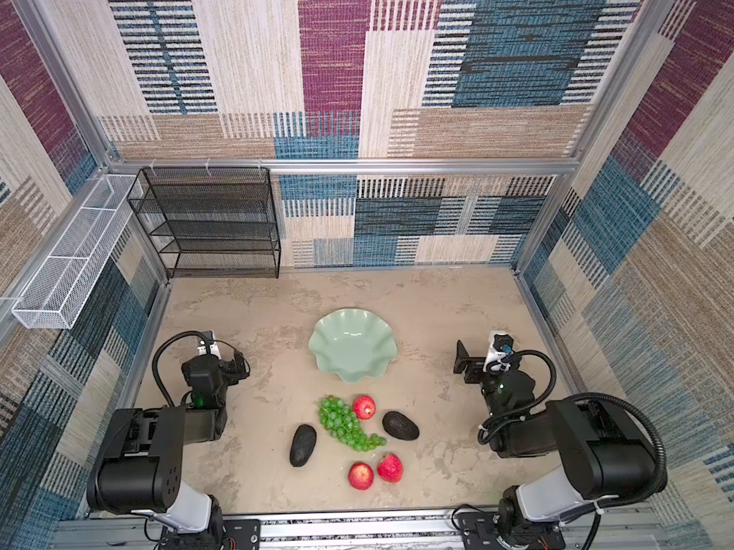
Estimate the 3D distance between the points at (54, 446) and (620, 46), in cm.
145.3
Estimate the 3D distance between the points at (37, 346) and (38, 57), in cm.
57.6
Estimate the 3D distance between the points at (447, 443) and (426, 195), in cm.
67.3
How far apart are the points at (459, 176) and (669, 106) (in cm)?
43.2
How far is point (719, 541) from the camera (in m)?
0.647
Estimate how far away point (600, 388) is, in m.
0.914
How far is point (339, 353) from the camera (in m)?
1.006
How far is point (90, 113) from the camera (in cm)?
85.8
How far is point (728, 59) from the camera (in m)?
0.604
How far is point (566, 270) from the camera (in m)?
1.043
